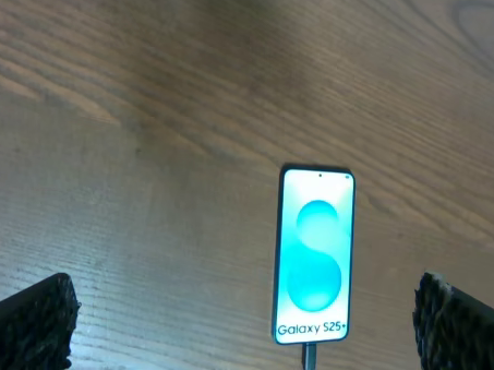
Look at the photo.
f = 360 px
- What length does the phone have, in m?
- ~0.159 m.
- Find the distance between the phone and the camera. Give it in m.
- ~0.324 m.
